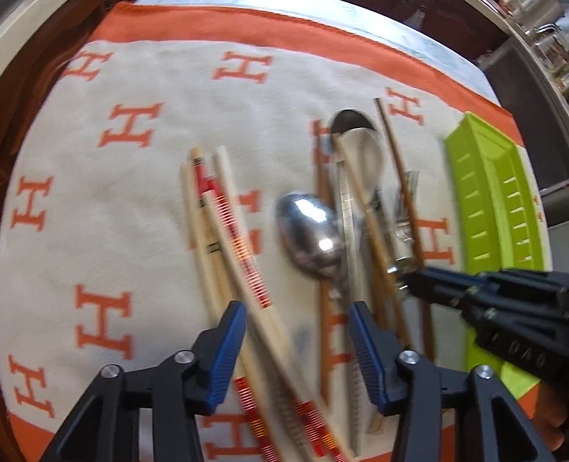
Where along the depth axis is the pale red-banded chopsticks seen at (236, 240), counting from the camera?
That's 15.7 centimeters.

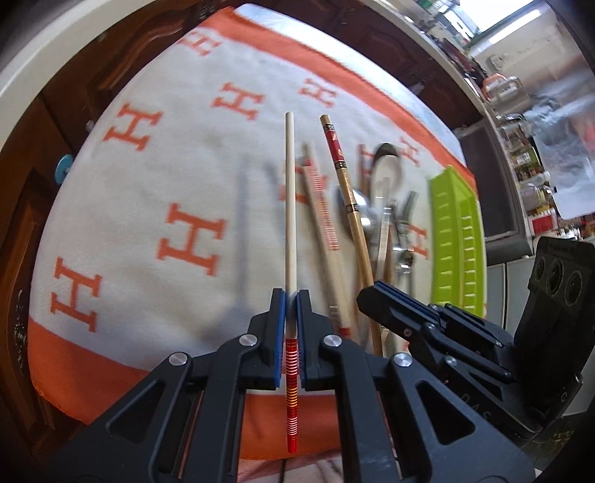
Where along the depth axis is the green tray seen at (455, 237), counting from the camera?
That's 24.6 centimeters.

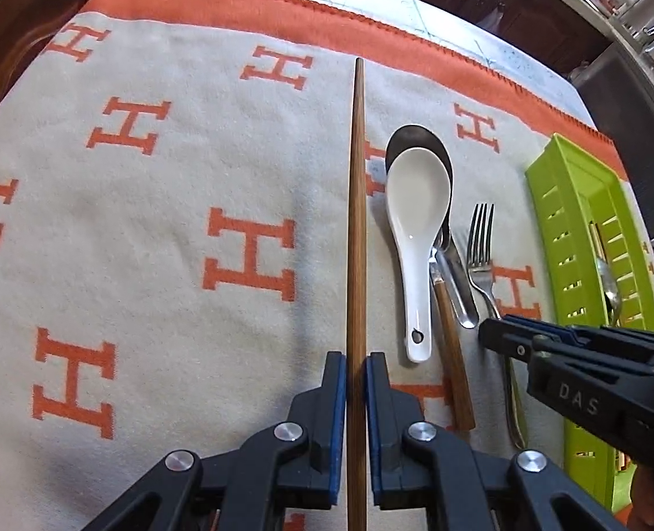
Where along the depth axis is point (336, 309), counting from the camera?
That's 17.4 centimeters.

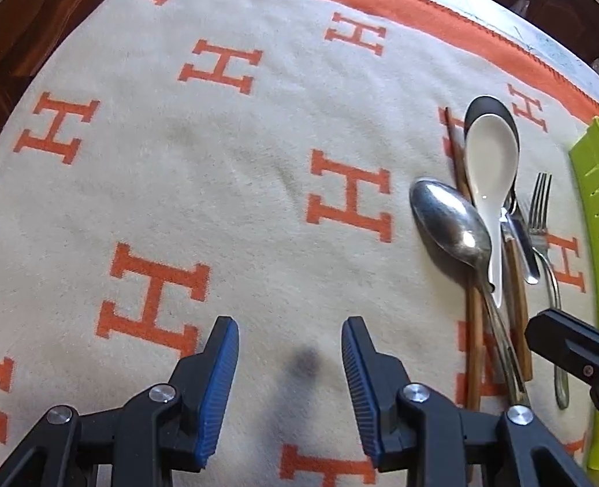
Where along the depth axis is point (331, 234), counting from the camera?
That's 16.9 centimeters.

